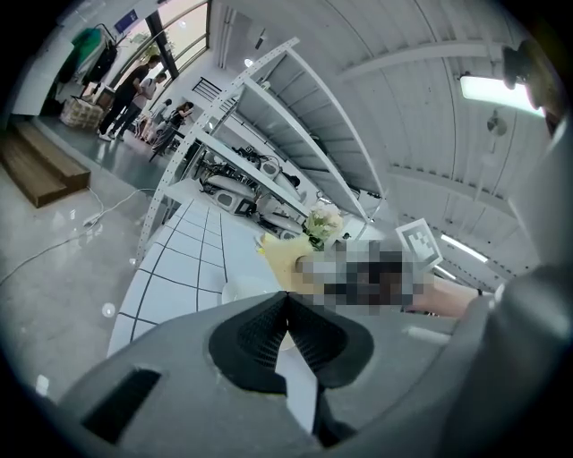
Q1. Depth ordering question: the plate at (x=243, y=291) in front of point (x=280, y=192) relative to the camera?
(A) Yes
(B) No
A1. A

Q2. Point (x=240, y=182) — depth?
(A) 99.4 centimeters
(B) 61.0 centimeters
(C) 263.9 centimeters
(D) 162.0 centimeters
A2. A

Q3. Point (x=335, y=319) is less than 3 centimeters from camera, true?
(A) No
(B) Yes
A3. A

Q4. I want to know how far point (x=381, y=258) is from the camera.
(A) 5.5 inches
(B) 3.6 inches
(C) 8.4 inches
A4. A

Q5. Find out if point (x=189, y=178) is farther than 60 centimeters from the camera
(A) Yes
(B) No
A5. A

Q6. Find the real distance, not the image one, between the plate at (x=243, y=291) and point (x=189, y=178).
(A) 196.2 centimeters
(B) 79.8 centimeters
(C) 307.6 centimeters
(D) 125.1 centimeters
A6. D

